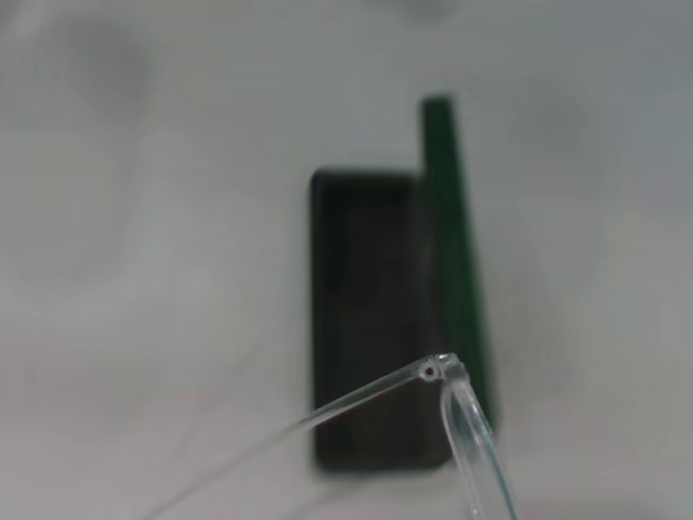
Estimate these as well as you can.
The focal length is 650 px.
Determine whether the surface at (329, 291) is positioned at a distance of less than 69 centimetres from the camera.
Yes

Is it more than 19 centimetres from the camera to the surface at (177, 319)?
Yes

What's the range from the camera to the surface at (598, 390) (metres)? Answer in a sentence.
The estimated depth of the surface at (598, 390) from the camera is 0.362 metres.

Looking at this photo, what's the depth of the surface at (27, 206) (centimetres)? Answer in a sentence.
The surface at (27, 206) has a depth from the camera of 35.1 centimetres.

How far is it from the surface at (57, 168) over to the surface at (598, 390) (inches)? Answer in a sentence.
A straight line from the surface at (57, 168) to the surface at (598, 390) would be 12.6 inches long.

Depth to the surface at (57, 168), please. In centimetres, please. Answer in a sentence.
The z-distance from the camera to the surface at (57, 168) is 36.3 centimetres.

